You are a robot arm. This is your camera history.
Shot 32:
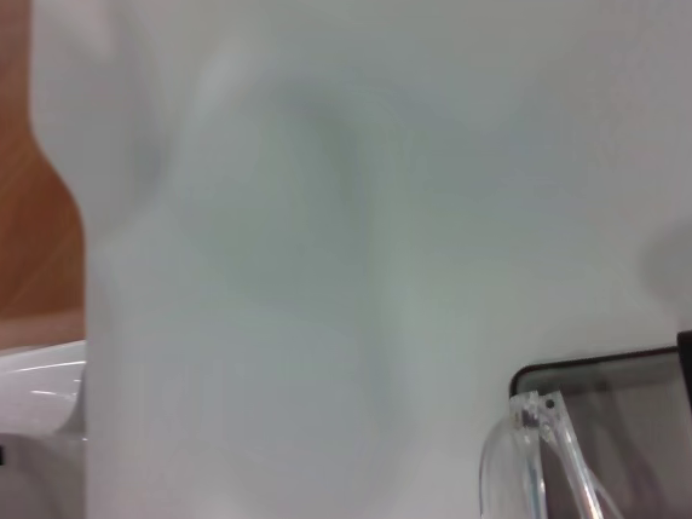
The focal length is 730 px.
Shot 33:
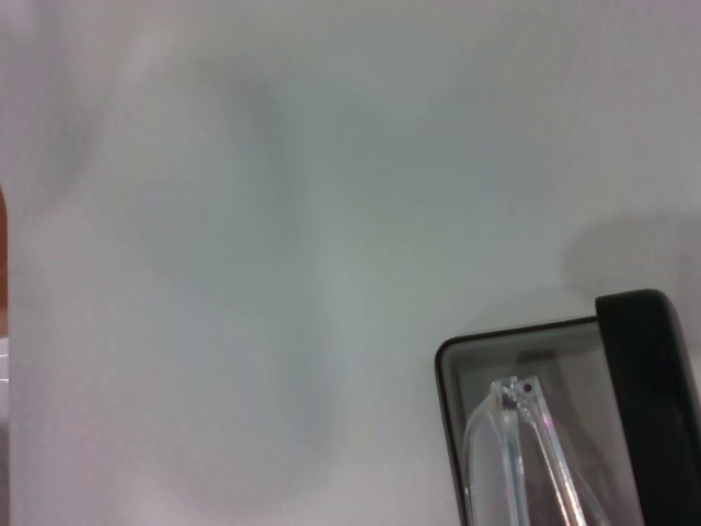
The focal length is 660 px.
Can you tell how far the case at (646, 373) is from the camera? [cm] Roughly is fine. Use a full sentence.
By my estimate, the case at (646, 373) is 16 centimeters from the camera.
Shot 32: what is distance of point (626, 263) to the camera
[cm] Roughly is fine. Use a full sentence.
Looking through the camera, point (626, 263) is about 27 centimeters away.
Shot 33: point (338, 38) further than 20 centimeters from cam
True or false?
True.
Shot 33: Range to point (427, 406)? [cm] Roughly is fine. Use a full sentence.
The camera sees point (427, 406) at a depth of 24 centimeters.
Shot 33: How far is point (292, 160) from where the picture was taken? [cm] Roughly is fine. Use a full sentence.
In camera coordinates, point (292, 160) has a depth of 27 centimeters.
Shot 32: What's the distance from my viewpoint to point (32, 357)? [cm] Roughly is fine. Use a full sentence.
The camera is separated from point (32, 357) by 58 centimeters.
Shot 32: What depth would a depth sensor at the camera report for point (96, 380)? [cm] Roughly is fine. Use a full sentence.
Seen from the camera, point (96, 380) lies at a depth of 29 centimeters.
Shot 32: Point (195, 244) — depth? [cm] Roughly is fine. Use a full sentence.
Point (195, 244) is at a depth of 30 centimeters.
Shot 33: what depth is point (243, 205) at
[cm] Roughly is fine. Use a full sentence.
The camera sees point (243, 205) at a depth of 26 centimeters.
